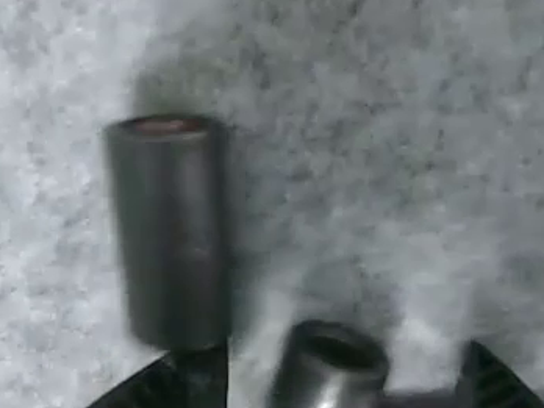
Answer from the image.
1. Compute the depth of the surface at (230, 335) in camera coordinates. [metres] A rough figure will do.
around 0.11 m
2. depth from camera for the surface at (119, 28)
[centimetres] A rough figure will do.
around 11 cm
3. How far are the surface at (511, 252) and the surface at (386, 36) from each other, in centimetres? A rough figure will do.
around 4 cm
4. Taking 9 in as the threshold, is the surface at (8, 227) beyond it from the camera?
nope
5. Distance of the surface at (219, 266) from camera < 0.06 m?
nope
